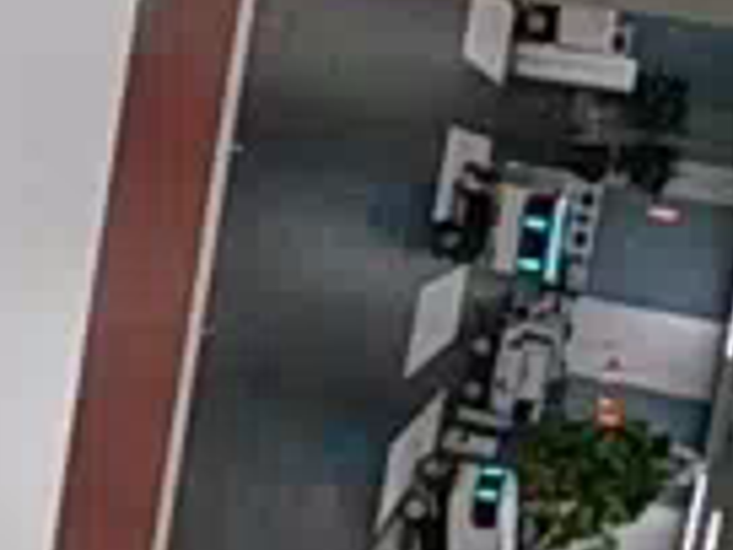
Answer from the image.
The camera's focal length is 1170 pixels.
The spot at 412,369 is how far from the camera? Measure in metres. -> 6.956 metres.
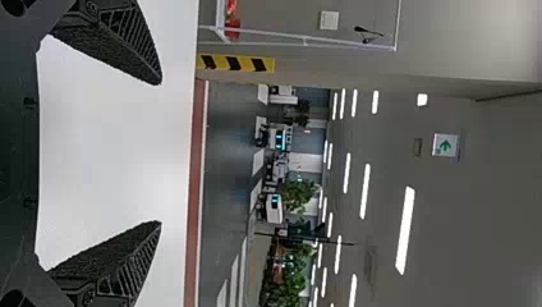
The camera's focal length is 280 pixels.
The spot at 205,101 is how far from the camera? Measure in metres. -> 3.027 metres.
